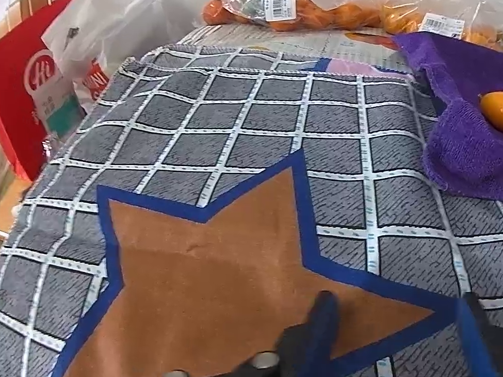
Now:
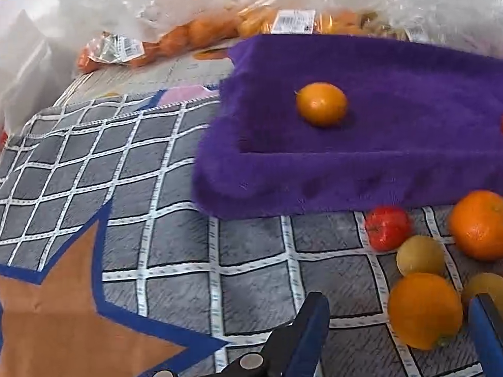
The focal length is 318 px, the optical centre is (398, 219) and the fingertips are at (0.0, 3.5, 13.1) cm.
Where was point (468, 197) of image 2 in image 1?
out of view
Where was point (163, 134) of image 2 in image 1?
[348, 100]
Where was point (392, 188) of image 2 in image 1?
out of view
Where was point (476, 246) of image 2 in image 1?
out of view
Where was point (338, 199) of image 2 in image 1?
out of view
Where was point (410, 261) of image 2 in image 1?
out of view
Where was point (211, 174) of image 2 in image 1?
[454, 149]
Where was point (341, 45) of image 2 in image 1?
[494, 59]
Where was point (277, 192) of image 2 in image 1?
[499, 179]
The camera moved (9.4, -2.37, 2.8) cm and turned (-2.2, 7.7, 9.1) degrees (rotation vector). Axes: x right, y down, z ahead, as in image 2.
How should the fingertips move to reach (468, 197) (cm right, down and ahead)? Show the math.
Match in image 1: out of view, so can't triangulate
Depth ~ 17.2 cm
Right of the camera = (x - centre x) * depth / focal length = (468 - 398) * 17.2 / 318 = 3.8 cm
Down from the camera = (y - centre y) * depth / focal length = (197 - 219) * 17.2 / 318 = -1.2 cm
Offset = (right, down, depth) - fingertips = (3.8, -1.2, 17.2) - (0.0, 3.5, 13.1) = (3.8, -4.7, 4.1) cm
Between the fingers? no
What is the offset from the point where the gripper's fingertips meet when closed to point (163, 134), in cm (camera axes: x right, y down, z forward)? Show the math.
Match in image 1: (348, 100)
Lens distortion: too large to triangulate
Depth ~ 18.2 cm
Right of the camera ~ -17.4 cm
Down from the camera ~ -6.3 cm
Offset = (right, down, depth) - fingertips = (-17.4, -6.3, 18.2) - (0.0, 3.5, 13.1) = (-17.4, -9.8, 5.1) cm
Between the fingers? no
